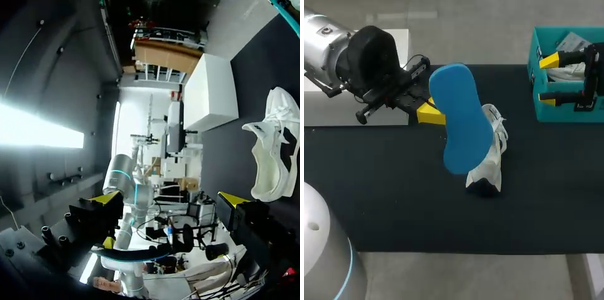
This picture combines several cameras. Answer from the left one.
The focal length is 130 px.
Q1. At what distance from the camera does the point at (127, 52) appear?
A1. The point at (127, 52) appears at a camera distance of 157.5in.

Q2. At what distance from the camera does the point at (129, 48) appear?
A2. The point at (129, 48) appears at a camera distance of 153.1in.

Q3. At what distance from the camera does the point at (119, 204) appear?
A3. The point at (119, 204) appears at a camera distance of 4.3in.

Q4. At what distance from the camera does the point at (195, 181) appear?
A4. The point at (195, 181) appears at a camera distance of 112.9in.

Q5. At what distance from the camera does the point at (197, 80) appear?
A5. The point at (197, 80) appears at a camera distance of 21.2in.

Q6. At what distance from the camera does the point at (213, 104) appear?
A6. The point at (213, 104) appears at a camera distance of 16.8in.

